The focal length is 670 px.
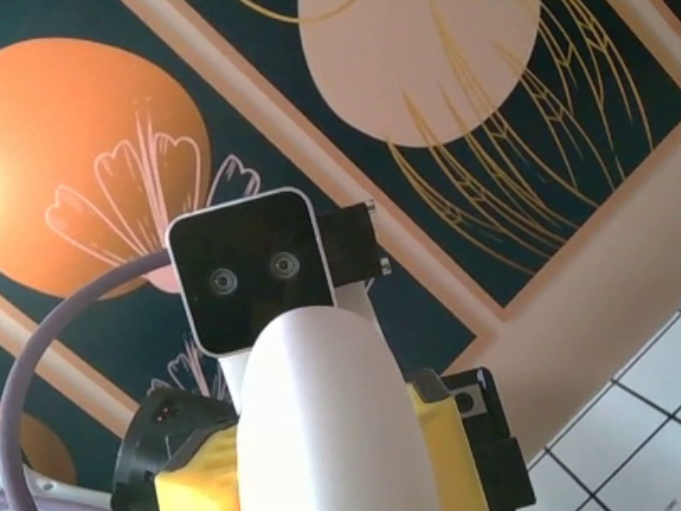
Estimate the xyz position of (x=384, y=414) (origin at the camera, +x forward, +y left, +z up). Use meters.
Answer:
(0.082, -0.005, -0.020)

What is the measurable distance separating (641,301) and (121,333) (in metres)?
0.584

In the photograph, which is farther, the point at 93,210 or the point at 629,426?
the point at 93,210

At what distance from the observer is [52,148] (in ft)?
2.209

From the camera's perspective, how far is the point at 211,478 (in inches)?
4.69

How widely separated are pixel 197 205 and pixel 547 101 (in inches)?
15.40

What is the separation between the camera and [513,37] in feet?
2.380

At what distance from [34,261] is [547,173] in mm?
556

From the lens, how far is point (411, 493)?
77 mm

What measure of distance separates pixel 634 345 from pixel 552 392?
0.357 feet

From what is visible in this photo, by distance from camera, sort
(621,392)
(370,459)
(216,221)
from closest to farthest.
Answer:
1. (370,459)
2. (216,221)
3. (621,392)

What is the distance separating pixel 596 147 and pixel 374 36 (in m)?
0.272

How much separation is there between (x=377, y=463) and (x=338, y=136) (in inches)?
25.73

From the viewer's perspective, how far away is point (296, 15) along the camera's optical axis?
0.693m

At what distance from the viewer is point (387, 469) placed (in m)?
0.077

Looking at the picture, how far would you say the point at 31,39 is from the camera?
66.0cm

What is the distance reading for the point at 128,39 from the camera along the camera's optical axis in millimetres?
672

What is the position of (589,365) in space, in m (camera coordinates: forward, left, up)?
(0.765, -0.290, -0.128)

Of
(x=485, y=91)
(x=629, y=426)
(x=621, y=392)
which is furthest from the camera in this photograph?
(x=485, y=91)

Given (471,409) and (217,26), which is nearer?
(471,409)

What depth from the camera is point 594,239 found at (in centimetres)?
75.6

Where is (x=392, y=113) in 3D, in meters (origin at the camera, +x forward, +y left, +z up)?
(0.719, -0.055, 0.148)
